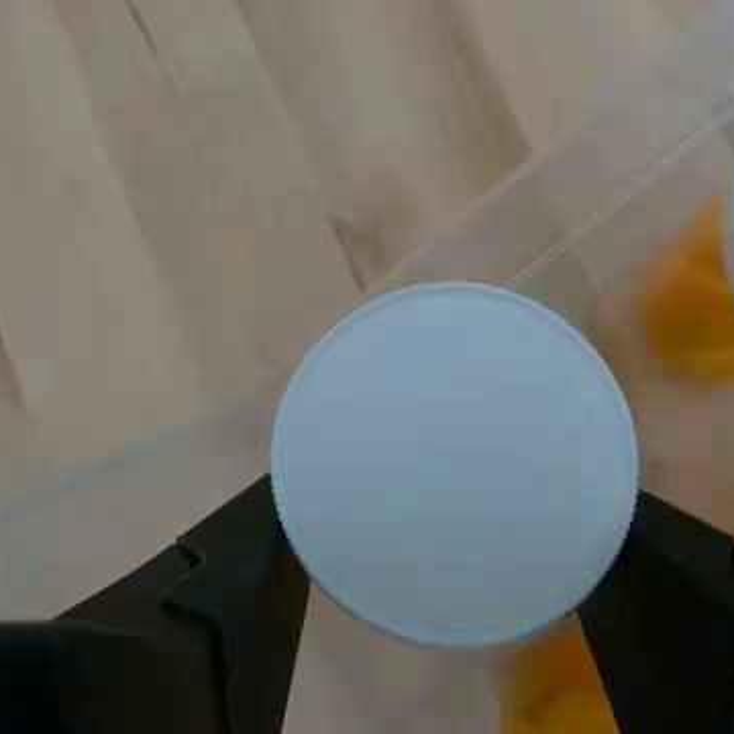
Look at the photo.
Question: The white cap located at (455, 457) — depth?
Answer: Looks like 3.2 in.

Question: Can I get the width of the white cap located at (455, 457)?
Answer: Approximately 1.7 in.

